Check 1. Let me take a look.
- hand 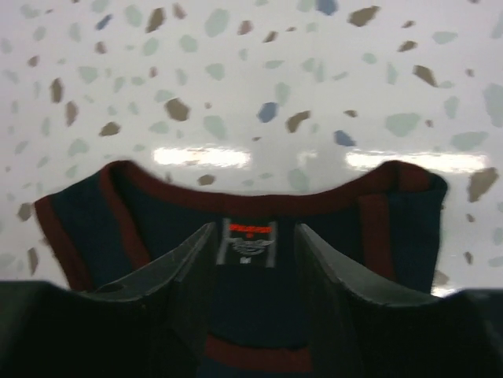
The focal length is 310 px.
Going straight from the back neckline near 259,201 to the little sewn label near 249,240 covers three centimetres.
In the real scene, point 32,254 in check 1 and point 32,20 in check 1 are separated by twenty centimetres, point to point.
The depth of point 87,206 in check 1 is twenty-five centimetres.
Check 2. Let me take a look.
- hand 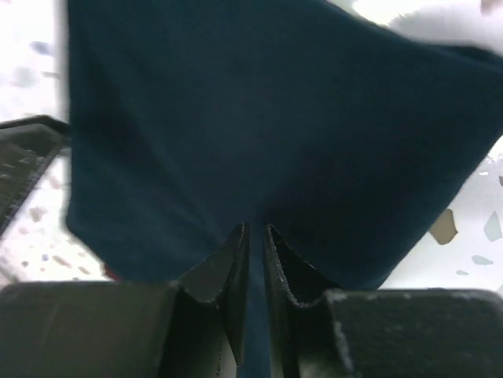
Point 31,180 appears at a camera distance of thirteen centimetres.
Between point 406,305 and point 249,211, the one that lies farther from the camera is point 249,211.
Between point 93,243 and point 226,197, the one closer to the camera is point 226,197.
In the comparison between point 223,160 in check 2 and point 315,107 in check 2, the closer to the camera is point 315,107 in check 2.
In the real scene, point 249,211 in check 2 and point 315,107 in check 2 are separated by seven centimetres, point to point.
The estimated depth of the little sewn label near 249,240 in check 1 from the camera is twenty-three centimetres.
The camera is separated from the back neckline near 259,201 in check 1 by twenty-three centimetres.
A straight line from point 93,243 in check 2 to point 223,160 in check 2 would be seventeen centimetres long.
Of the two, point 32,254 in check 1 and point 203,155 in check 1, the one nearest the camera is point 203,155 in check 1.
